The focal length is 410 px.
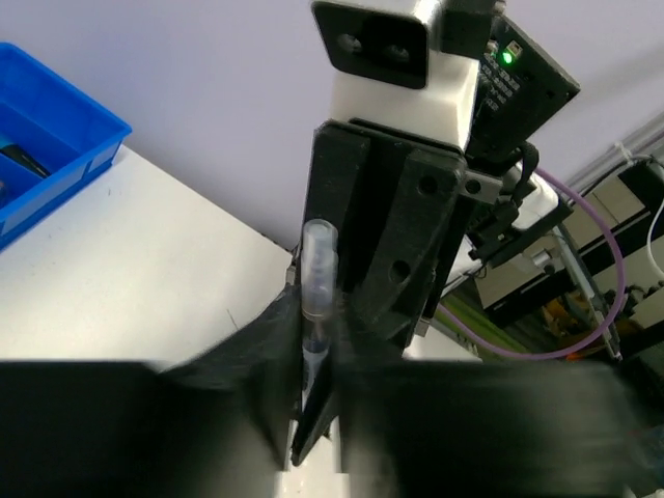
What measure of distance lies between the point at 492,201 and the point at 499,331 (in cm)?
329.0

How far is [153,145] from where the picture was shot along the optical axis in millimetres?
760

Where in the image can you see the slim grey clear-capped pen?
(314,296)

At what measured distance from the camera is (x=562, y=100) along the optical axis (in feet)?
0.642

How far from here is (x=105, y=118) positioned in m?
0.618

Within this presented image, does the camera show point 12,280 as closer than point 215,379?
No

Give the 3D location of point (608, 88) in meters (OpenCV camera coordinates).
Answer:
(0.435, -0.258, 0.634)

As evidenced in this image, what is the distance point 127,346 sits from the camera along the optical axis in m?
0.507

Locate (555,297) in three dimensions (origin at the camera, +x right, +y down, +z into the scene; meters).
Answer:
(1.739, 0.346, 3.148)

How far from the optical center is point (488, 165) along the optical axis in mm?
229

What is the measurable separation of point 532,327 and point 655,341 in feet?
2.898

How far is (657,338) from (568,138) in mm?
3408

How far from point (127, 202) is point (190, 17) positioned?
1.003ft

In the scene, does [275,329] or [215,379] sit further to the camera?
[275,329]

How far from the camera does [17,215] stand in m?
0.452

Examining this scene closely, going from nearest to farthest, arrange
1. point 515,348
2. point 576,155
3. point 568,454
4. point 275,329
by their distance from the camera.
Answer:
point 568,454 → point 275,329 → point 576,155 → point 515,348

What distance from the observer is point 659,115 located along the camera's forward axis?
651mm

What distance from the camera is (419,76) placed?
0.484 feet
